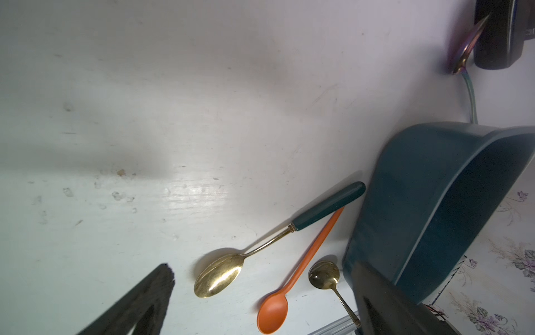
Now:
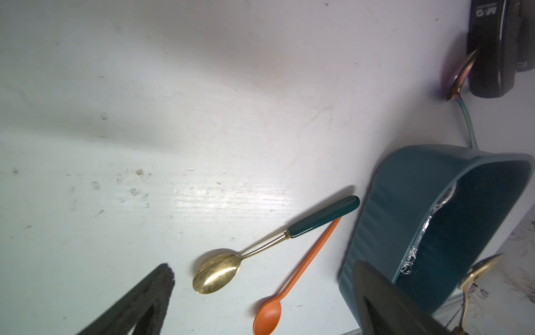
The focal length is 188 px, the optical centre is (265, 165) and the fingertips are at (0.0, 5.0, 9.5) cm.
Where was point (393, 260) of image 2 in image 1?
[400, 250]
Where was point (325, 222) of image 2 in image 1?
[330, 212]
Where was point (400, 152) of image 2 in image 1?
[406, 132]
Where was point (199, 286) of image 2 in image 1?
[201, 290]
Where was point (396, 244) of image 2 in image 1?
[404, 231]
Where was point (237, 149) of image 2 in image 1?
[235, 139]
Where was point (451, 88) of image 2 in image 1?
[459, 60]
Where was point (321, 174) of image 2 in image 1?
[326, 160]
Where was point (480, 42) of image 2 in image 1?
[491, 5]
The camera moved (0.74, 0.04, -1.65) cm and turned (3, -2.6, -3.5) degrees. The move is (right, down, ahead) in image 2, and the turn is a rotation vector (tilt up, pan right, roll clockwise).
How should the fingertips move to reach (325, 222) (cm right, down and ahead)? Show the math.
Same point in image 1: (330, 212)
Lens distortion: small, but non-square pixels can throw off triangulation
Depth ≈ 19.9 cm
Right of the camera ≈ 6.4 cm
Down from the camera ≈ 5.7 cm
Offset = (right, down, depth) - fingertips = (6.4, 5.7, 19.9) - (0.0, 5.0, 9.5) = (6.4, 0.7, 10.4) cm
Between the fingers? no
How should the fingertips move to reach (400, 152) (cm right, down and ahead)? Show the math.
Same point in image 1: (406, 132)
Lens distortion: small
With the camera's turn undone = (406, 132) rotated by (-3, 2.6, 3.5) degrees = (420, 150)
Disparity in x = 420 - 400 = 20 px
Pixels from centre = 420 - 265 = 155 px
Depth = (focal length * move right - pixels from centre * move ahead) / disparity = (188 * 0.74 - 155 * (-1.65)) / 20 = (139.12 - (-255.75)) / 20 = 394.87 / 20 = 19.7 cm
Right of the camera = (x - centre x) * depth / focal length = (400 - 265) * 19.7 / 188 = 14.1 cm
Down from the camera = (y - centre y) * depth / focal length = (152 - 165) * 19.7 / 188 = -1.4 cm
Offset = (right, down, depth) - fingertips = (14.1, -1.4, 19.7) - (0.0, 5.0, 9.5) = (14.1, -6.4, 10.2) cm
Between the fingers? no
